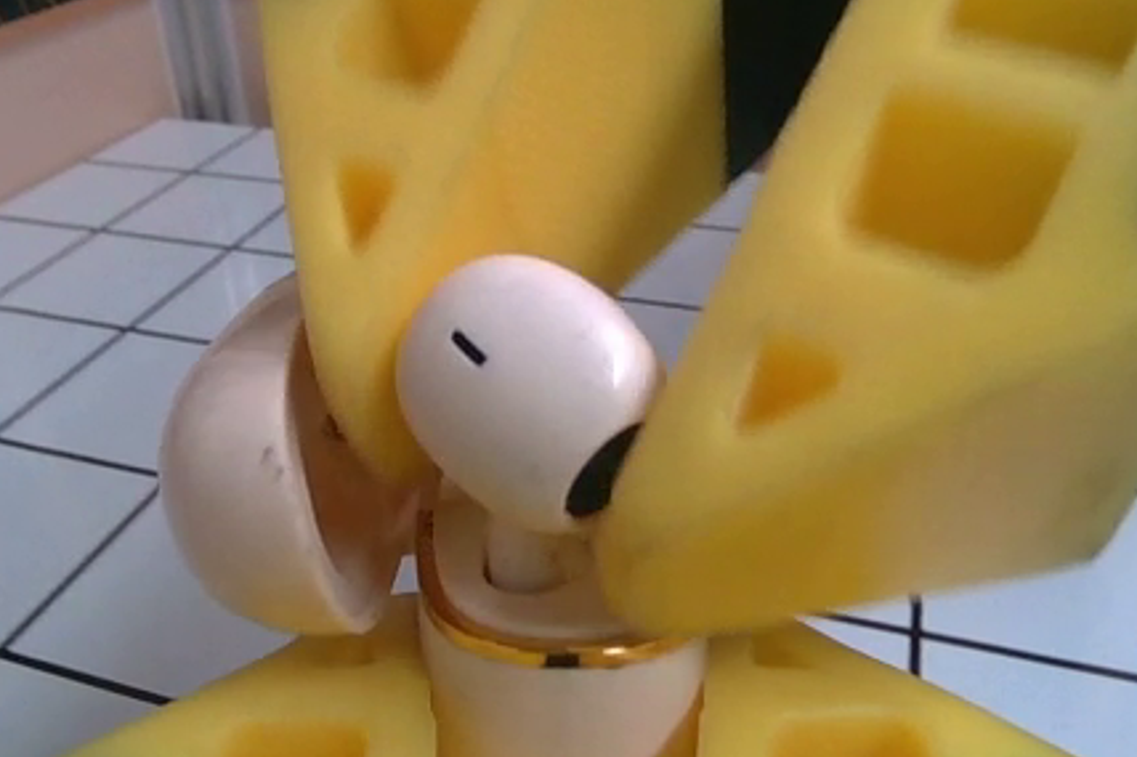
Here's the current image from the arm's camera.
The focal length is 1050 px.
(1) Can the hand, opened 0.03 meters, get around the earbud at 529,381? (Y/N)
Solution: Y
